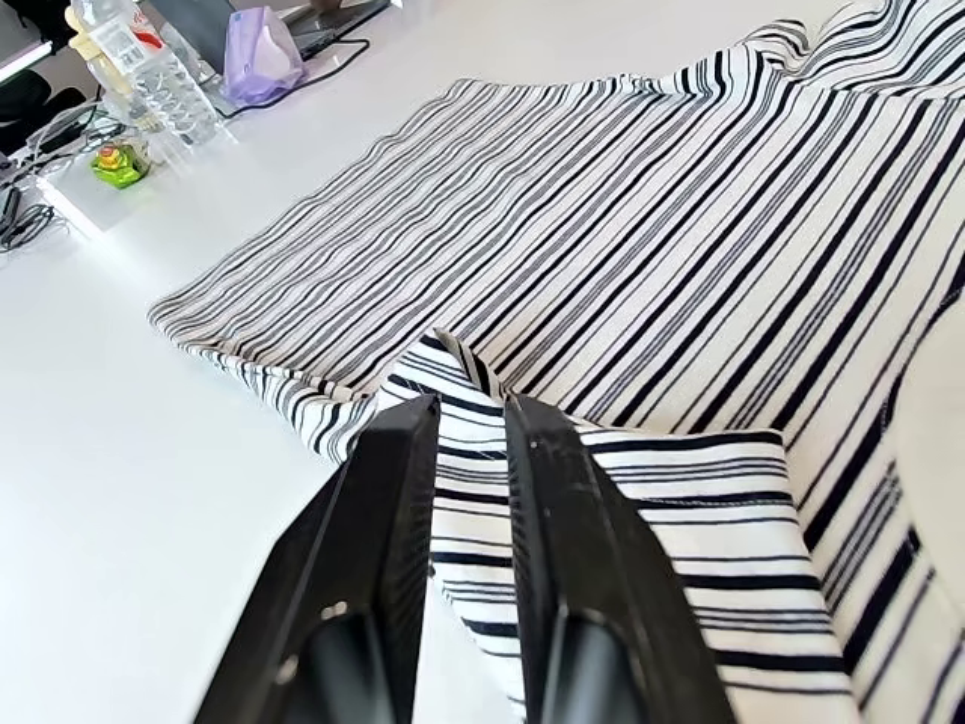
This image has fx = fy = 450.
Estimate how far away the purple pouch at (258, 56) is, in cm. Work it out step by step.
True size: about 9.4 cm
Opposite edges: (227, 54), (301, 59)
Apparent size = sqrt((301 - 227)^2 + (59 - 54)^2) = 74 px
Depth = focal length * true size / apparent size = 450 * 9.4 / 74 = 57.2 cm
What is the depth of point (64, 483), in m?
0.237
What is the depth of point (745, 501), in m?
0.121
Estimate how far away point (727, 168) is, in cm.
23.5
